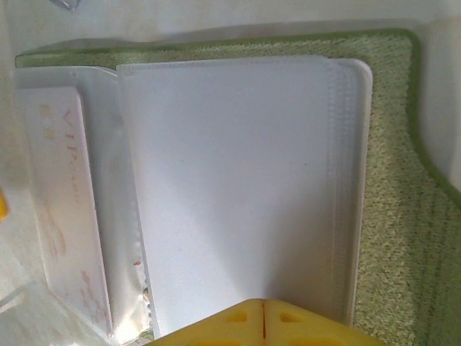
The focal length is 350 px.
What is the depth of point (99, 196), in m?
0.110
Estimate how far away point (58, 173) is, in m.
0.121
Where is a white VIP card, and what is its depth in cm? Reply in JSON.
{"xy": [52, 112], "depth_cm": 11.4}
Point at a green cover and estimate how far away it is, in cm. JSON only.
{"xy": [437, 295], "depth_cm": 7.0}
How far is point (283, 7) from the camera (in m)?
0.075
